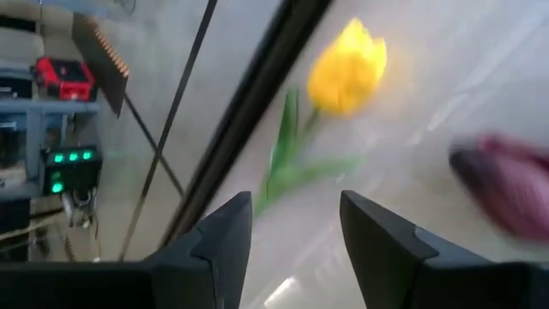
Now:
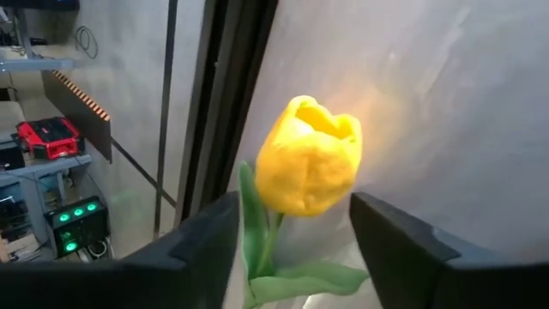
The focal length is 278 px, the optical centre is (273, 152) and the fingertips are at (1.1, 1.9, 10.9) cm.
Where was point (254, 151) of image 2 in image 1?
[308, 71]
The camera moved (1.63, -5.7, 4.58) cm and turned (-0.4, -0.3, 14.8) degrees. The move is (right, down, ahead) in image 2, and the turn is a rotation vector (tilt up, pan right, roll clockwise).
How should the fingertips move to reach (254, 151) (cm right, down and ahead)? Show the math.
Match in image 1: (308, 71)
Lens distortion: small
Corrected for the turn = (308, 71) rotated by (0.4, 0.3, -14.8) degrees = (287, 62)
Disparity in y = 62 - 151 = -89 px
Pixels from centre = 62 - 152 = -90 px
Depth = (focal length * move down - pixels from centre * move ahead) / disparity = (278 * (-5.7) - (-90) * 4.58) / (-89) = (-1584.6 - (-412.2)) / (-89) = -1172.4 / (-89) = 13.2 cm
Right of the camera = (x - centre x) * depth / focal length = (254 - 273) * 13.2 / 278 = -0.9 cm
Down from the camera = (y - centre y) * depth / focal length = (151 - 152) * 13.2 / 278 = 0.0 cm
From the fingertips = (right, down, depth) - fingertips = (-0.9, 0.0, 13.2) - (1.1, 1.9, 10.9) = (-2.0, -1.9, 2.3) cm
Between the fingers? no
